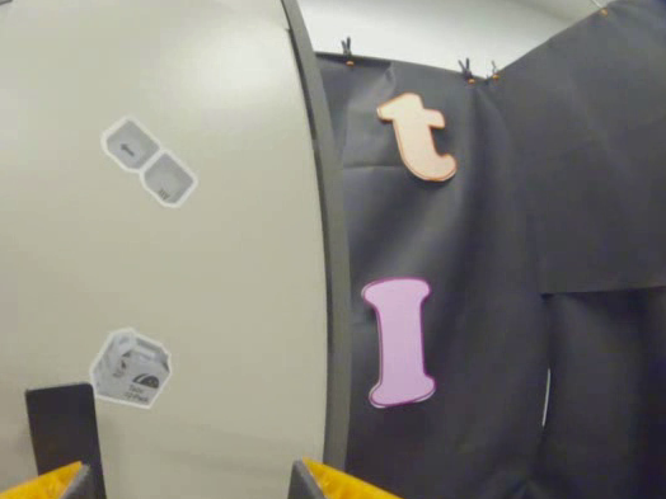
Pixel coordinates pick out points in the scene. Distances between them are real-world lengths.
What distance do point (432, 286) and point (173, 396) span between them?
827 mm

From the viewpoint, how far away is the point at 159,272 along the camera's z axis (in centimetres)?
25.4

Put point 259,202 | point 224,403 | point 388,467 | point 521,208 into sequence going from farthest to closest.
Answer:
point 521,208 > point 388,467 > point 259,202 > point 224,403

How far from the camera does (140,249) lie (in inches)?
9.75

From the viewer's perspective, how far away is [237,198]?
11.74 inches

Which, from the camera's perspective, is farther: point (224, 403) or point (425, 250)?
point (425, 250)

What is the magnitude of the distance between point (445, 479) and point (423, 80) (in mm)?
1236

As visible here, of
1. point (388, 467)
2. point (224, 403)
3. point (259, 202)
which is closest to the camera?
point (224, 403)

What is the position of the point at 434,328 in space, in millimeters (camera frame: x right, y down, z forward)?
(259, 204, 974)

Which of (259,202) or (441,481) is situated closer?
(259,202)

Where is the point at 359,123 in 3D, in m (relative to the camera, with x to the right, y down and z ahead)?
(0.091, -0.375, 1.044)

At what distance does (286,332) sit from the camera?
0.993 feet

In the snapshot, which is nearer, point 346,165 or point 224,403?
point 224,403

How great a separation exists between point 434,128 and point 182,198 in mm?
966

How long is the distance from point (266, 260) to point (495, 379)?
0.915 metres

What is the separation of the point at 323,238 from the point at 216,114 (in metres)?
0.142

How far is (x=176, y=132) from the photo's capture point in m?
0.280

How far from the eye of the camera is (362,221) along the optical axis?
99.3 cm

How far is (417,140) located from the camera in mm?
1060

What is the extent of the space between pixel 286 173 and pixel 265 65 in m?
0.124

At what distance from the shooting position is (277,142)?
1.073ft

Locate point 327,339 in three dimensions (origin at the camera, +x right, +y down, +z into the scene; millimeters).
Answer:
(-3, 82, 327)

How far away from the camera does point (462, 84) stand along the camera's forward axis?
1133 mm
